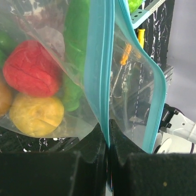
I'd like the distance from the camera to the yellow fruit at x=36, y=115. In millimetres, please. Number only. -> 227
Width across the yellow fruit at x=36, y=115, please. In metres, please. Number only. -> 0.067
